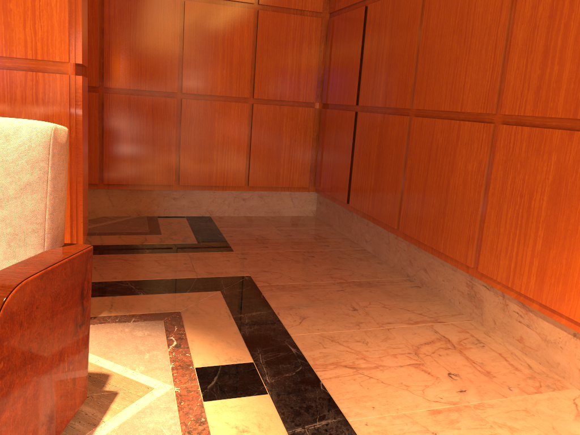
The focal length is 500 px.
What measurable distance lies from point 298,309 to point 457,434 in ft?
3.64

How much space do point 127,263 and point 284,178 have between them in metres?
1.91

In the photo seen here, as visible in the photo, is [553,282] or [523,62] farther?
[523,62]

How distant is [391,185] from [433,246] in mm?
614

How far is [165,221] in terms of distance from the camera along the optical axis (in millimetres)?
4321

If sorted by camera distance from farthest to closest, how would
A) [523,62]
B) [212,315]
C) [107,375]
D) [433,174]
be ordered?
[433,174]
[212,315]
[523,62]
[107,375]

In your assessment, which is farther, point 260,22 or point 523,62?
point 260,22

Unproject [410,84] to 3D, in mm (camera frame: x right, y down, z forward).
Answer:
(775, -722, 3215)

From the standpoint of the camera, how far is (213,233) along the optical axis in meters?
4.04

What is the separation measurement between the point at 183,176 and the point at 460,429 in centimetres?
324

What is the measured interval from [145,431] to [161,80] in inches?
125

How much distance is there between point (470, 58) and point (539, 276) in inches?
46.5

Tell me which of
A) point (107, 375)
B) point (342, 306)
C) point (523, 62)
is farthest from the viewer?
point (342, 306)

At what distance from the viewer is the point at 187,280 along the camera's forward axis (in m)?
2.97

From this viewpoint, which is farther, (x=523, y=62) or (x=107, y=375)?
(x=523, y=62)

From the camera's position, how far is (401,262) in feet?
11.1

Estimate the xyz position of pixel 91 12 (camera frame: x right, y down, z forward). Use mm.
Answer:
(-1565, -1456, 3956)

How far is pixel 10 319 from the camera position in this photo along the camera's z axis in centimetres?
119

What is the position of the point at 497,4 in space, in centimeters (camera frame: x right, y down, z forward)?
(102, -95, 247)

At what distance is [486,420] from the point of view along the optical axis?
5.95 ft

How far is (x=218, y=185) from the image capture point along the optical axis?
4.54 metres

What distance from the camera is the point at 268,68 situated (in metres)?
4.47

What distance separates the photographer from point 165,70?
421cm
